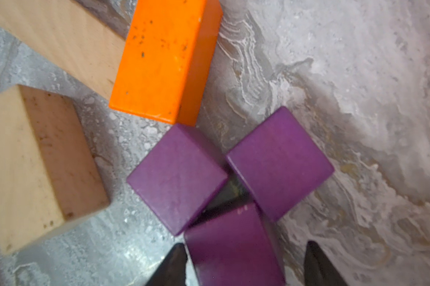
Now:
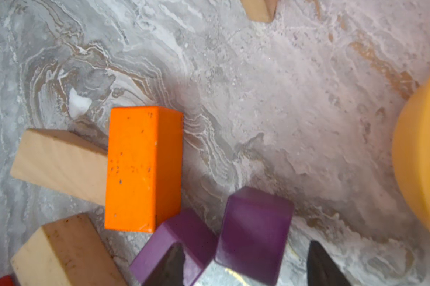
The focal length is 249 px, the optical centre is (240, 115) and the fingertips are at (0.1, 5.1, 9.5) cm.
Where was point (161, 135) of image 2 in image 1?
[206, 15]
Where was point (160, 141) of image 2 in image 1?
[204, 21]
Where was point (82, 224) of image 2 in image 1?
[65, 107]
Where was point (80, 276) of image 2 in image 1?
[56, 159]
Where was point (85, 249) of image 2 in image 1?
[65, 134]
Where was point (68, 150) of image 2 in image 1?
[71, 11]
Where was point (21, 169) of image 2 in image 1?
[4, 13]
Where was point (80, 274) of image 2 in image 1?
[56, 156]
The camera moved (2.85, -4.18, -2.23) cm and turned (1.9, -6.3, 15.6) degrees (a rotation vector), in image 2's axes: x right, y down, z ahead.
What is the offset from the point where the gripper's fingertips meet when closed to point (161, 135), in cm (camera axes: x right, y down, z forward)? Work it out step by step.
In image 1: (206, 15)
Lens distortion: small
Without the rotation = (206, 15) rotated by (-1.9, 6.3, -15.6) degrees = (210, 35)
Disparity in y = 35 - 135 = -100 px
Pixels from centre = 35 - 115 = -80 px
Depth = (focal length * move down - pixels from centre * move ahead) / disparity = (249 * (-4.18) - (-80) * (-2.23)) / (-100) = (-1040.82 - 178.4) / (-100) = -1219.22 / (-100) = 12.2 cm
Right of the camera = (x - centre x) * depth / focal length = (161 - 240) * 12.2 / 249 = -3.9 cm
Down from the camera = (y - centre y) * depth / focal length = (135 - 115) * 12.2 / 249 = 1.0 cm
Offset = (right, down, depth) - fingertips = (-3.9, 1.0, 12.2) - (0.1, 5.1, 9.5) = (-4.0, -4.1, 2.7) cm
Between the fingers? no
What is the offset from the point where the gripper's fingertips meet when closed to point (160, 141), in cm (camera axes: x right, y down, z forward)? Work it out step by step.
In image 1: (204, 21)
Lens distortion: small
Without the rotation = (204, 21) rotated by (-1.9, 6.3, -15.6) degrees = (209, 41)
Disparity in y = 41 - 141 = -100 px
Pixels from centre = 41 - 115 = -74 px
Depth = (focal length * move down - pixels from centre * move ahead) / disparity = (249 * (-4.18) - (-74) * (-2.23)) / (-100) = (-1040.82 - 165.02) / (-100) = -1205.84 / (-100) = 12.1 cm
Right of the camera = (x - centre x) * depth / focal length = (160 - 240) * 12.1 / 249 = -3.9 cm
Down from the camera = (y - centre y) * depth / focal length = (141 - 115) * 12.1 / 249 = 1.3 cm
Offset = (right, down, depth) - fingertips = (-3.9, 1.3, 12.1) - (0.1, 5.1, 9.5) = (-4.0, -3.8, 2.6) cm
Between the fingers? no
